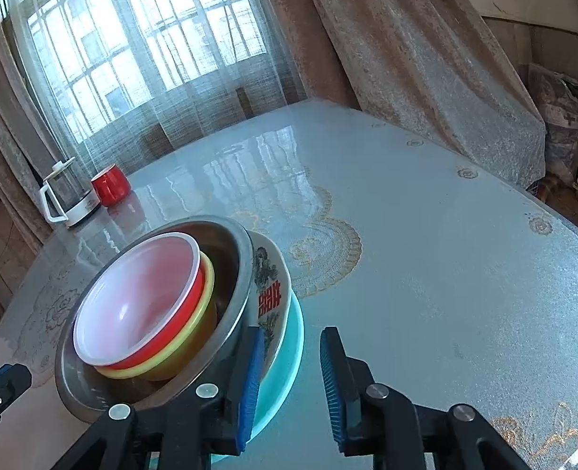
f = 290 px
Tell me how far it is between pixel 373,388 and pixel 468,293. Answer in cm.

Approx. 15.6 cm.

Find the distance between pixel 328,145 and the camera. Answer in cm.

Approx. 48.2 cm.

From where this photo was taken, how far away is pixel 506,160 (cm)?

Approx. 91.5 cm.

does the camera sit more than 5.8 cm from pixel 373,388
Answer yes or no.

Yes.

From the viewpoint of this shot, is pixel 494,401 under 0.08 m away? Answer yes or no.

No.

